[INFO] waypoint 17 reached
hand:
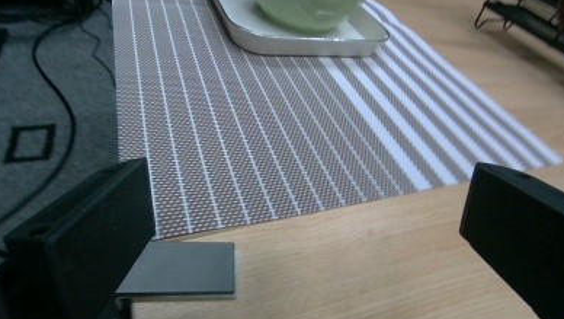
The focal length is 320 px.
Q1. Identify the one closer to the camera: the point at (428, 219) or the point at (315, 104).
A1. Looks like the point at (428, 219).

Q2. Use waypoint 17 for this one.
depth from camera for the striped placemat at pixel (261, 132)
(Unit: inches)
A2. Depth: 7.4 in.

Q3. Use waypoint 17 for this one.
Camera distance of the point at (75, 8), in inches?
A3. About 54.0 in.

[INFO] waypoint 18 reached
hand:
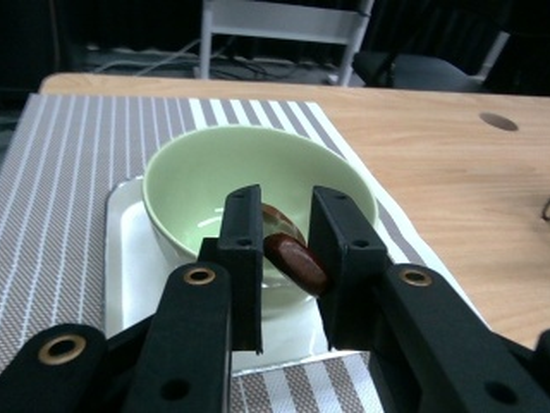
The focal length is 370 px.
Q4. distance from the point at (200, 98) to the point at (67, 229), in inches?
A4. Roughly 8.9 in.

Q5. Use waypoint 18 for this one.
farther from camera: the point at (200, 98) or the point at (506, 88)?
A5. Looks like the point at (506, 88).

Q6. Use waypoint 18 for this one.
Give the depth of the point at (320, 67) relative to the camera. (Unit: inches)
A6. It's 89.1 in away.

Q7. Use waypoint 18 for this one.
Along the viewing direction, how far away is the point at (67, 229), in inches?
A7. Roughly 9.3 in.

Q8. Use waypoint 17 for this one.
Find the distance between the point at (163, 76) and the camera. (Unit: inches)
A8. About 8.1 in.

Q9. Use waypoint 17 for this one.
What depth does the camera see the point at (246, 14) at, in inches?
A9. 11.3 in from the camera.

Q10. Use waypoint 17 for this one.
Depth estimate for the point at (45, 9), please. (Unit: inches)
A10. 51.7 in.

